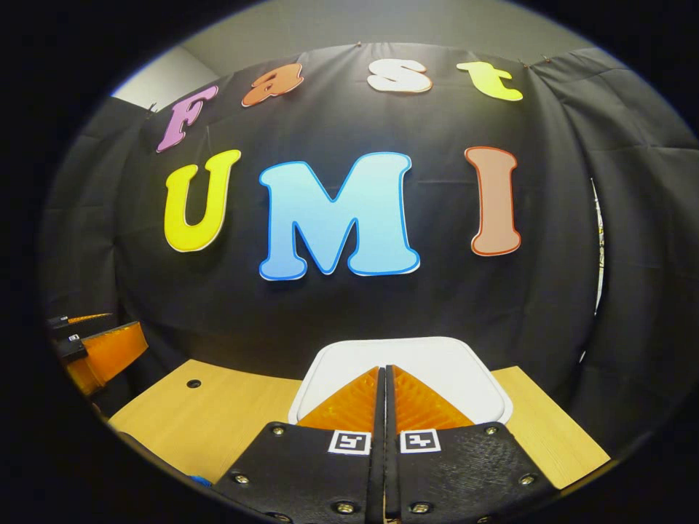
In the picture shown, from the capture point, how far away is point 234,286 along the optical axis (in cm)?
53.9

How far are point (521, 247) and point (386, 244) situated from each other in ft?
1.125

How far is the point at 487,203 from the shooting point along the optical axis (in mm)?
438

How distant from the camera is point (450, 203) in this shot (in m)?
0.448

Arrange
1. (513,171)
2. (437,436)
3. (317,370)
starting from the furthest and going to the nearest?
(513,171) > (317,370) > (437,436)

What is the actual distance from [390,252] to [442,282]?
14.2cm

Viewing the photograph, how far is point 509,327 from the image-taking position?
48.8 cm

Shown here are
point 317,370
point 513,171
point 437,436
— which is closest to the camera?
point 437,436

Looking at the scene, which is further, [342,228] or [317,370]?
[342,228]

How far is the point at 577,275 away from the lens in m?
0.376

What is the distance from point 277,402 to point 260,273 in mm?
384

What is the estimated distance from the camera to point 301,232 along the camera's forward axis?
19.00 inches

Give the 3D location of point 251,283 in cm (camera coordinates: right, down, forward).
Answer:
(-24.0, 5.6, 52.9)

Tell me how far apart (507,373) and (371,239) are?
22.47 inches

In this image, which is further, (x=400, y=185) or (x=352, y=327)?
(x=352, y=327)

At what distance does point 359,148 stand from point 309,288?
0.368 m

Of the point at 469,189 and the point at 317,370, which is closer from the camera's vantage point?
the point at 317,370

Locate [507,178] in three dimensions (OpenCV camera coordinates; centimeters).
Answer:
(36.2, -23.2, 42.5)

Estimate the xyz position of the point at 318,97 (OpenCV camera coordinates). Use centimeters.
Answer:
(-10.8, -50.2, 47.5)

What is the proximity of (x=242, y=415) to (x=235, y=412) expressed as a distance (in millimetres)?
26

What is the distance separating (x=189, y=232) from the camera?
1.722 feet

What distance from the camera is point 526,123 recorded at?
1.293 feet

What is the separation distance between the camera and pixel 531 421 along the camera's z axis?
0.254 meters
